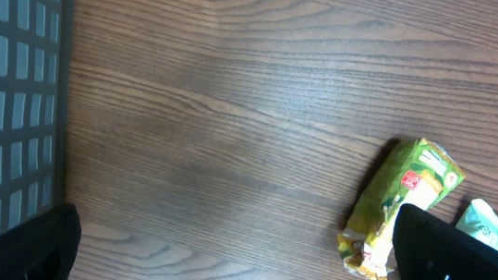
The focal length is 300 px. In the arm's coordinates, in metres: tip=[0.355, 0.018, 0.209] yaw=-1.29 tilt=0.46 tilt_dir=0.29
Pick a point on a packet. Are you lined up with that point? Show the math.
Packet: at (419, 175)
Where the gripper would land: (232, 147)
Offset right in the picture ≈ 0.166 m
Offset up in the picture ≈ -0.019 m
Picture right, in the arm's axes = (cos(yaw), sin(yaw)) = (cos(-1.29), sin(-1.29)) = (0.277, -0.961)
Picture up, in the arm's axes = (-sin(yaw), cos(yaw)) = (0.961, 0.277)
Move = offset right × picture right + offset up × picture up = 0.166 × (0.277, -0.961) + (-0.019) × (0.961, 0.277) = (0.028, -0.165) m
Target = tip + move = (0.355, 0.018) + (0.028, -0.165) = (0.383, -0.147) m
Length of the move = √(0.028² + (-0.165)²) = 0.167 m
Lined up (within 0.02 m)? 0.167 ≥ 0.02, so no
